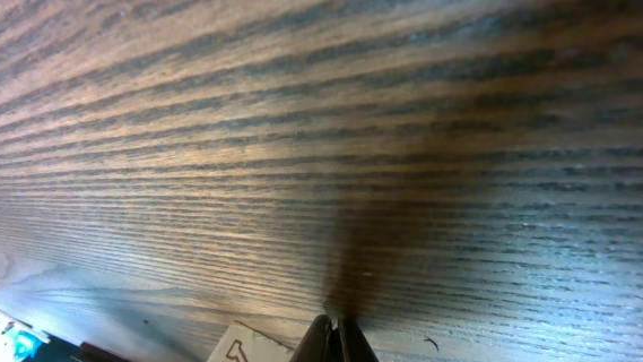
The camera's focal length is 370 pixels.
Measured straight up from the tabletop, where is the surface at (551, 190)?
0.0 cm
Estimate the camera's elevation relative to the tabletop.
3.8 cm
